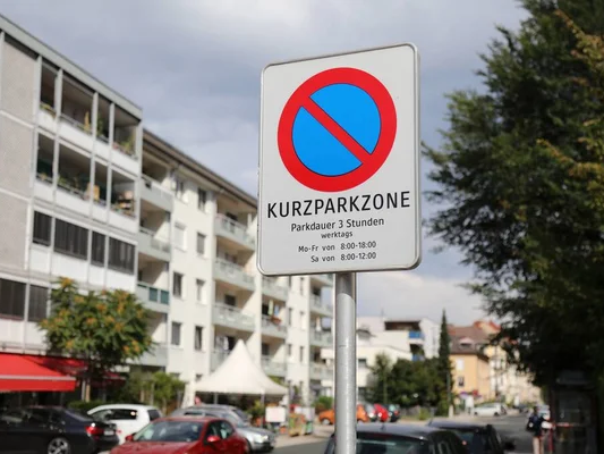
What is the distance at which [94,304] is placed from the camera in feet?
115

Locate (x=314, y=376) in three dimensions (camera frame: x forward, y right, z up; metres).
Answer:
(74.77, 1.02, -12.17)

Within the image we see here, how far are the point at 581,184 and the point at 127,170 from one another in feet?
90.5

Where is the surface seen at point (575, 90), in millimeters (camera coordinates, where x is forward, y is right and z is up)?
(25574, 7593, 3797)

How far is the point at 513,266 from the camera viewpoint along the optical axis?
95.3 feet

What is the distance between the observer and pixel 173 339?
5149 centimetres

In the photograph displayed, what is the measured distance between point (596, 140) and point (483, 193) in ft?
36.6

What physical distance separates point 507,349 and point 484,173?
5777 mm

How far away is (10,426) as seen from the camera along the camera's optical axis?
79.8 feet

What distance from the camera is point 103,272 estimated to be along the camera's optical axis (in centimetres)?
4168

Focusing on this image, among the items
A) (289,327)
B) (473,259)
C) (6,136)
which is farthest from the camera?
(289,327)

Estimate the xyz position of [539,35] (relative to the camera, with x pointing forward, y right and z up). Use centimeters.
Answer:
(2600, 673, 540)

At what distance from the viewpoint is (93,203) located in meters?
41.3

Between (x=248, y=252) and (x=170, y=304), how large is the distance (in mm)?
14041

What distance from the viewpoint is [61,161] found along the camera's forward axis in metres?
41.2

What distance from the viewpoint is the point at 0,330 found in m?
33.9

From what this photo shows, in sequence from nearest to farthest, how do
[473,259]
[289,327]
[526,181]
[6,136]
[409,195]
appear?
1. [409,195]
2. [526,181]
3. [473,259]
4. [6,136]
5. [289,327]

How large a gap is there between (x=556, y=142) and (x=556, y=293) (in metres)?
8.77

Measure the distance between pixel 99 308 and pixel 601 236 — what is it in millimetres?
19593

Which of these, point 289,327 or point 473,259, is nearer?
point 473,259

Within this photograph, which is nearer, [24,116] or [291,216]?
[291,216]

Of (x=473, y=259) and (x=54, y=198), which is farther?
(x=54, y=198)

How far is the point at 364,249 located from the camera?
10.5ft
